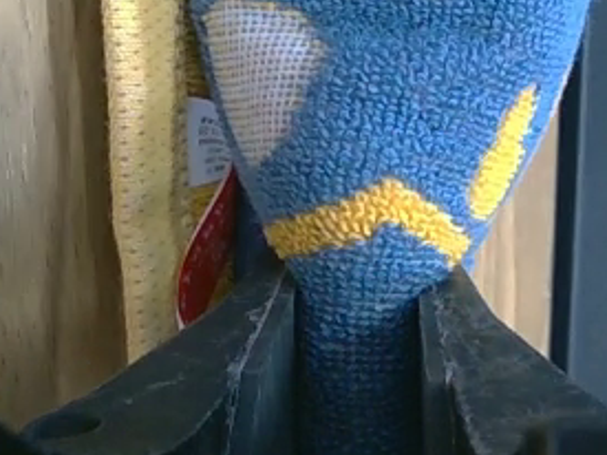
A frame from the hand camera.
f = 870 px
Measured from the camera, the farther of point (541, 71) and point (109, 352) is point (109, 352).
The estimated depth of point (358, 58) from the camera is 114 mm.
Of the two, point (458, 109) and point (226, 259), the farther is point (226, 259).
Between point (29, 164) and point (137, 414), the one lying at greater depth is point (29, 164).
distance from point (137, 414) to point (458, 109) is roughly 59 mm
